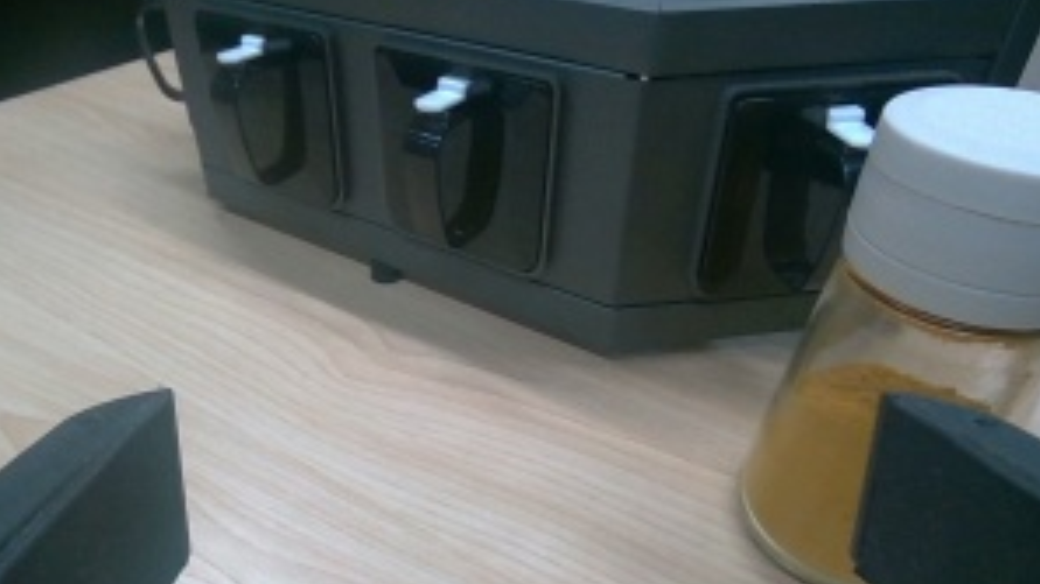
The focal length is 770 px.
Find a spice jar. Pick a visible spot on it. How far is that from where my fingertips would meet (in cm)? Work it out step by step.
Where the fingertips would meet: pixel (511, 416), depth ~ 11.2 cm
Spice jar: pixel (1020, 180), depth ~ 15.3 cm
Forward = object depth - fingertip depth = 15.3 - 11.2 = 4.1 cm
Right of the fingertips ~ 10.7 cm
Down from the fingertips ~ -4.5 cm
Straight-line distance = sqrt(forward**2 + right**2 + down**2) = sqrt(4.1**2 + 10.7**2 + (-4.5)**2) = 12.3 cm
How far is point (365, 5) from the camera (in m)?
0.31
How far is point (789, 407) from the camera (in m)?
0.22
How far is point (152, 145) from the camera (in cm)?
55.9
